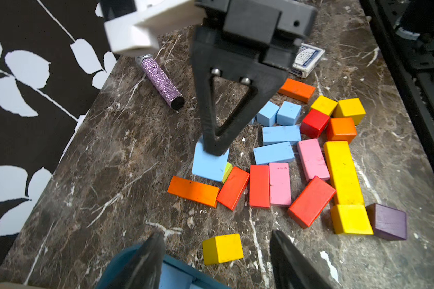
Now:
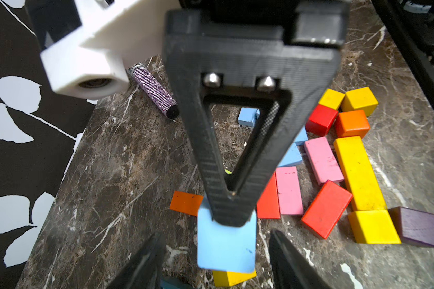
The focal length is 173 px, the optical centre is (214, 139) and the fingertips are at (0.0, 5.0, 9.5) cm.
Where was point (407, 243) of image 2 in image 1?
[378, 236]
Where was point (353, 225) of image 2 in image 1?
[334, 218]
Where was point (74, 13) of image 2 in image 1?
[130, 0]
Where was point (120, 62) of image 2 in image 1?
[156, 39]
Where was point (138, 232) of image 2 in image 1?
[134, 211]
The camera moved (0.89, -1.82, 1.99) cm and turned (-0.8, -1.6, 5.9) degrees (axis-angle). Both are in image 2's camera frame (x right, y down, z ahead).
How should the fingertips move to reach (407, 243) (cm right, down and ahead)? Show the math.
Same point in image 1: (378, 236)
Lens distortion: small
Without the rotation = (378, 236) rotated by (0.8, 1.6, -5.9) degrees = (395, 218)
Shift in y = 218 - 243 = -25 px
Pixels from centre = 218 - 139 = 79 px
Depth = (focal length * move down - pixels from centre * move ahead) / shift = (173 * (-1.82) - 79 * 1.99) / (-25) = (-314.86 - 157.21) / (-25) = -472.07 / (-25) = 18.9 cm
Right of the camera: about 21.1 cm
Down from the camera: about 10.6 cm
Offset = (right, down, depth) - fingertips = (21.1, 10.6, 18.9) - (0.0, 5.0, 9.5) = (21.1, 5.6, 9.4) cm
Between the fingers? no
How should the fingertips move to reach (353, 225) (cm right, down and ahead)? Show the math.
Same point in image 1: (334, 218)
Lens distortion: small
Without the rotation = (334, 218) rotated by (0.8, 1.6, -5.9) degrees = (348, 204)
Shift in y = 204 - 225 = -21 px
Pixels from centre = 204 - 139 = 65 px
Depth = (focal length * move down - pixels from centre * move ahead) / shift = (173 * (-1.82) - 65 * 1.99) / (-21) = (-314.86 - 129.35) / (-21) = -444.21 / (-21) = 21.2 cm
Right of the camera: about 17.1 cm
Down from the camera: about 9.9 cm
Offset = (right, down, depth) - fingertips = (17.1, 9.9, 21.2) - (0.0, 5.0, 9.5) = (17.1, 4.9, 11.7) cm
Between the fingers? no
